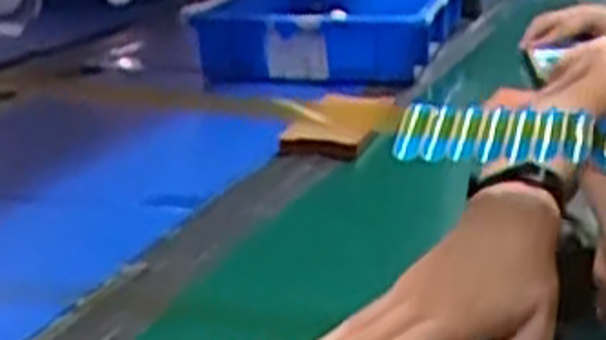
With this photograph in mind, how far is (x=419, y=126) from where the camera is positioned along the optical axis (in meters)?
0.67

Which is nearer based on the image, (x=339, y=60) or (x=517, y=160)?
(x=517, y=160)

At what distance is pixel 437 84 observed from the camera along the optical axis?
45.77 inches

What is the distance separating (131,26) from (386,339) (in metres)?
0.81

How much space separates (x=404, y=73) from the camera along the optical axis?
115.3cm

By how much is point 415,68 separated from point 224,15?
21.2cm

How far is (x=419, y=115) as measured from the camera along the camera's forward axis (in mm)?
647

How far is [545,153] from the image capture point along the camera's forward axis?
2.020 ft

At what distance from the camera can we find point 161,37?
128.8 centimetres

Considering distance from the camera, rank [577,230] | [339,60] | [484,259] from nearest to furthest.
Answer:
[484,259] → [577,230] → [339,60]

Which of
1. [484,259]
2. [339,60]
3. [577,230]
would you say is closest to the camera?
[484,259]

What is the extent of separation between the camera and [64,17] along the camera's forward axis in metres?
1.35

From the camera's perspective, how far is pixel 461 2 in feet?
4.47

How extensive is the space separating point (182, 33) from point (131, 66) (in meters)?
0.10

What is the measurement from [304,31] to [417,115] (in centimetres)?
55.7

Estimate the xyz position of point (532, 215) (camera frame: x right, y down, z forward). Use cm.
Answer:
(12.7, 2.5, 61.2)

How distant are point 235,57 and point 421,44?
0.667 feet

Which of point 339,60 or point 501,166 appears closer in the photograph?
point 501,166

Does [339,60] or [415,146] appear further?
[339,60]

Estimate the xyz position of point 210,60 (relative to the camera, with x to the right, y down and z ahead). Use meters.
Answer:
(-0.103, -0.121, 1.241)

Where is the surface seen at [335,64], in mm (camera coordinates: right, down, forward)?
(36, -114, 1202)

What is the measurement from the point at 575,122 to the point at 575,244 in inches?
3.78

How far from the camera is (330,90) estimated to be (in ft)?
3.89
